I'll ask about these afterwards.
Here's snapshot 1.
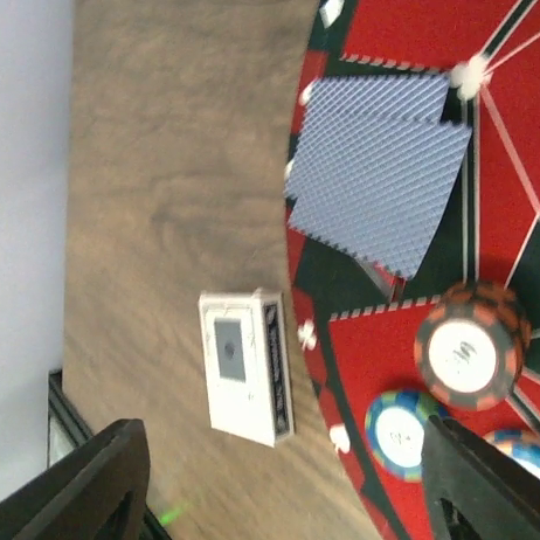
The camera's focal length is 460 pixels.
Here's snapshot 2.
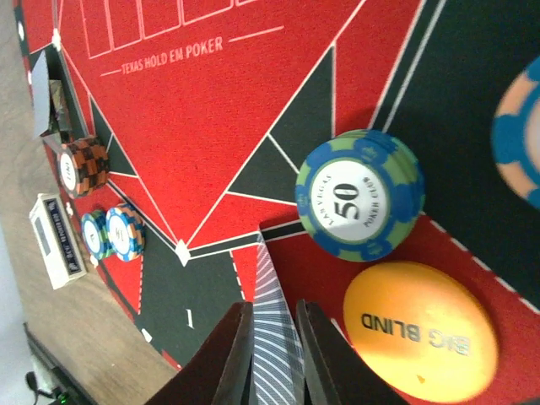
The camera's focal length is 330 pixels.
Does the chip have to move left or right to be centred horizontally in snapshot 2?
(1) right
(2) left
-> (1) right
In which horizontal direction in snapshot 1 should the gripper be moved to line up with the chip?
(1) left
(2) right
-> (2) right
